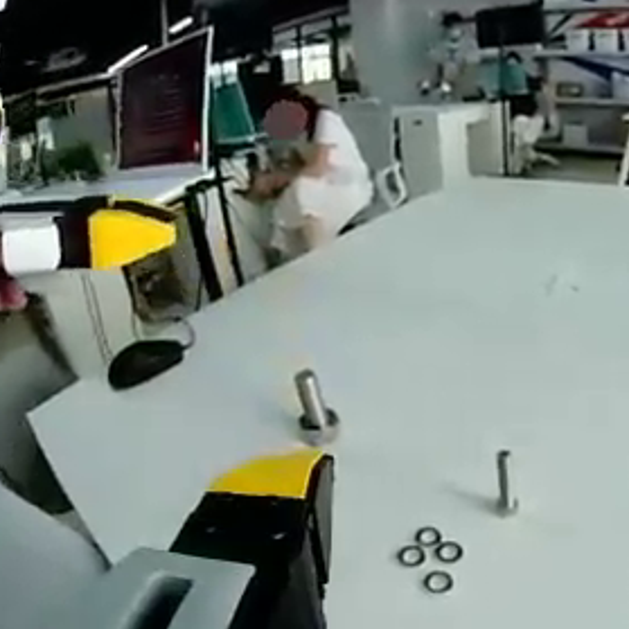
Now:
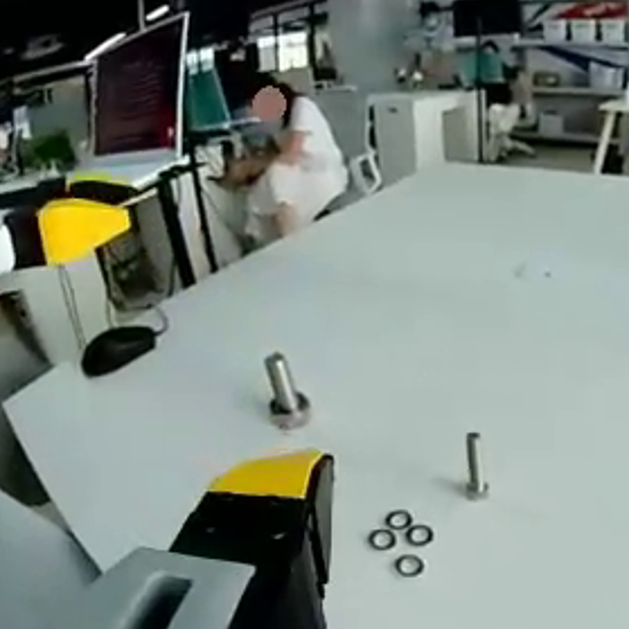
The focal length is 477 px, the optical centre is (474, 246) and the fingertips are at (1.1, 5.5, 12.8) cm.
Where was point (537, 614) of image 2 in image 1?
out of view
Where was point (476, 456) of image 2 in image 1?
[507, 473]
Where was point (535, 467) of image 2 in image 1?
[563, 483]
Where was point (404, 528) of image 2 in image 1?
[434, 545]
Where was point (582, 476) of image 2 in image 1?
[609, 491]
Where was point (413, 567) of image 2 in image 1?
[441, 583]
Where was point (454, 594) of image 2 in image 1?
[480, 609]
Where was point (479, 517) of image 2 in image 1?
[508, 534]
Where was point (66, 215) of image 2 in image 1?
[114, 223]
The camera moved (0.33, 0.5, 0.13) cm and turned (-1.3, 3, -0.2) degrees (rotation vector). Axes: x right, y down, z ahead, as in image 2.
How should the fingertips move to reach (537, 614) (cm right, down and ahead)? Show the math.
In image 1: out of view, so can't triangulate
Estimated depth ≈ 22.2 cm
Right of the camera ≈ 3.8 cm
Down from the camera ≈ 22.2 cm
From the fingertips = (right, down, depth) - fingertips = (3.8, 22.2, 22.2) - (1.1, 5.5, 12.8) = (2.7, 16.7, 9.4) cm
Is that point where the fingertips would close? no
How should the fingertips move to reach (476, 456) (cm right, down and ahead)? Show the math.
In image 1: (507, 473)
Lens distortion: too large to triangulate
Estimated depth ≈ 29.8 cm
Right of the camera ≈ 0.2 cm
Down from the camera ≈ 14.1 cm
From the fingertips = (right, down, depth) - fingertips = (0.2, 14.1, 29.8) - (1.1, 5.5, 12.8) = (-0.9, 8.6, 17.0) cm
Is that point where the fingertips would close? no
